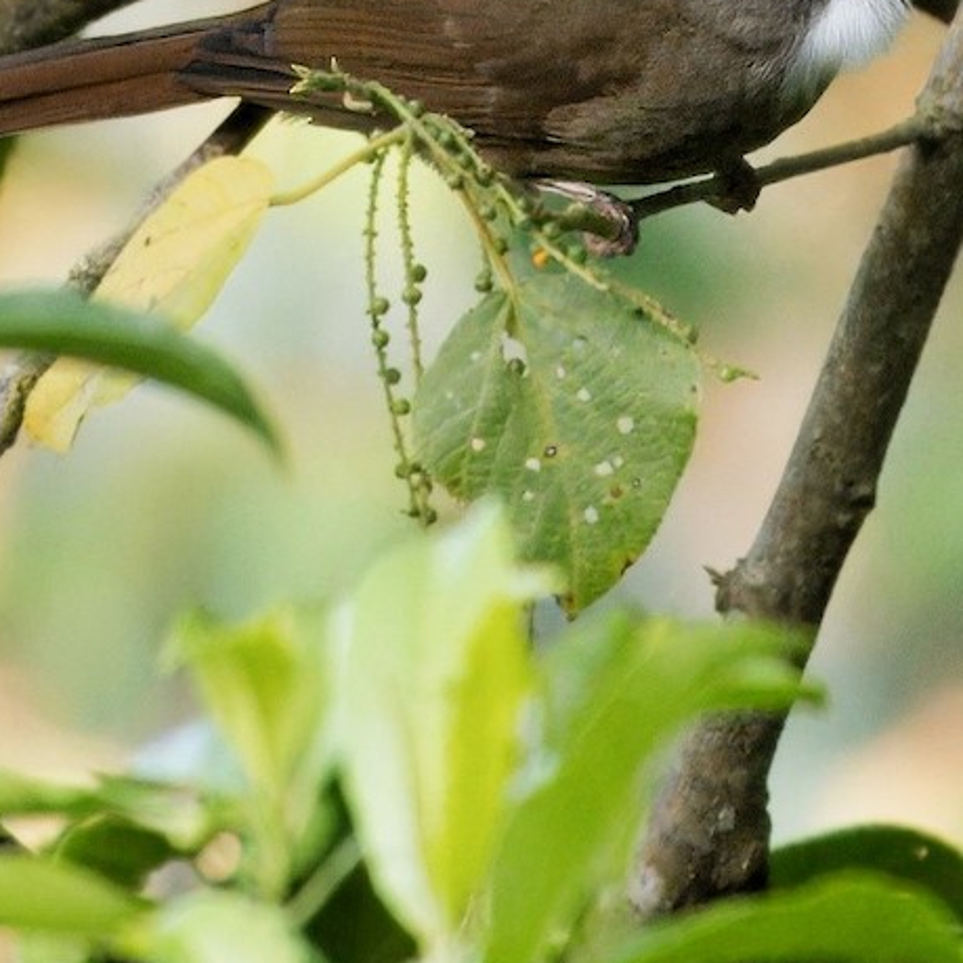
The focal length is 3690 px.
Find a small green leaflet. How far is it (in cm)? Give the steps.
Location: (565, 416)
Edges: (523, 244), (605, 588)
Span in pixels = sqrt((605 - 523)**2 + (588 - 244)**2) = 354 px
True span ~ 6.5 cm
Distance = focal length * true span / span in pixels = 3690 * 6.5 / 354 = 67.8 cm
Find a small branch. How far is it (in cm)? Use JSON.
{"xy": [934, 202], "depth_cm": 71.2}
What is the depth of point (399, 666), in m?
0.48
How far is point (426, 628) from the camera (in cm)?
48.4
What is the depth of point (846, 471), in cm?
70.5
